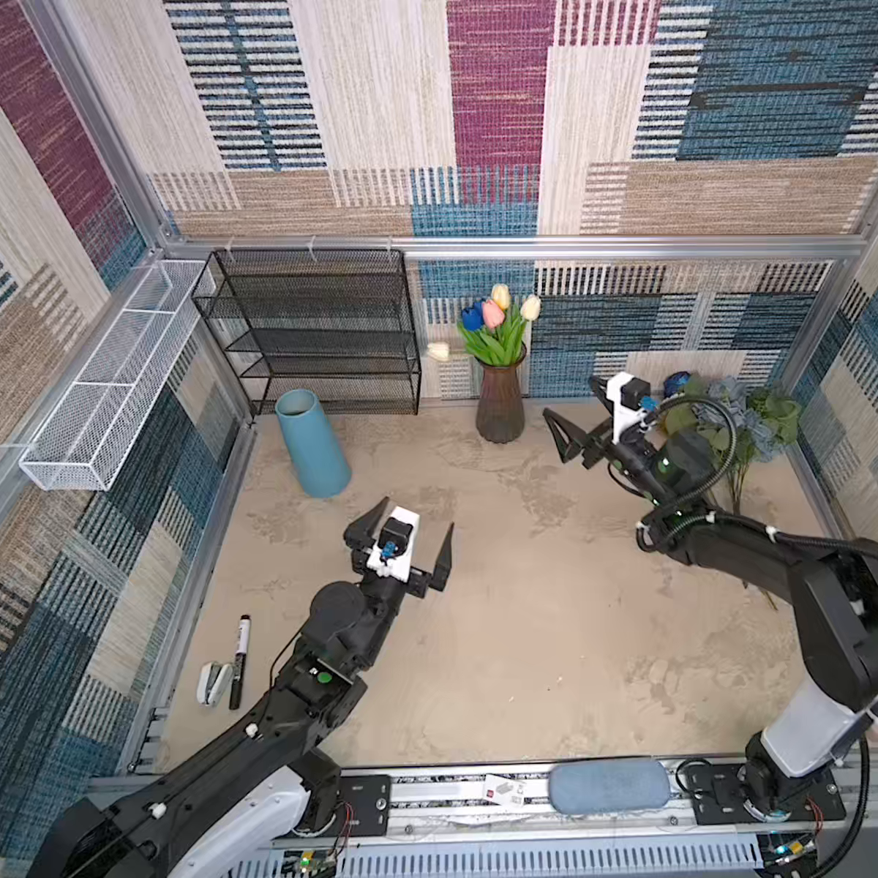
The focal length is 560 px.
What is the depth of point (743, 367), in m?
1.242
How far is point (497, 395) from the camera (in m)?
1.068
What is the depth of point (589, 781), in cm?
73.9
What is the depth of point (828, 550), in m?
0.526
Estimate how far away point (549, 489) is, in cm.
110.4
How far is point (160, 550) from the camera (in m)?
0.941
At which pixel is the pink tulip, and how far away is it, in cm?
(494, 347), 99.4 cm
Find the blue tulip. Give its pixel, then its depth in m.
(471, 323), 0.959 m
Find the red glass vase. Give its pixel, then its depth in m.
(500, 418), 1.138 m
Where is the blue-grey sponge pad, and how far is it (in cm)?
(585, 784), 73.5 cm
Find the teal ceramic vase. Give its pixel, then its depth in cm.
(323, 468), 105.0 cm
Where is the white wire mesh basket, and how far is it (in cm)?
(86, 439), 71.6 cm
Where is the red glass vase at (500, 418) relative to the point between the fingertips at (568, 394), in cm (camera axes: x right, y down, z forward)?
-9.5, 1.4, 32.4
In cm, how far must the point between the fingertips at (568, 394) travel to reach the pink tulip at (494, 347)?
23.4
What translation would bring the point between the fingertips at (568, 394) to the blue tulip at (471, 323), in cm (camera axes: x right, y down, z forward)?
-14.7, -13.9, 14.5
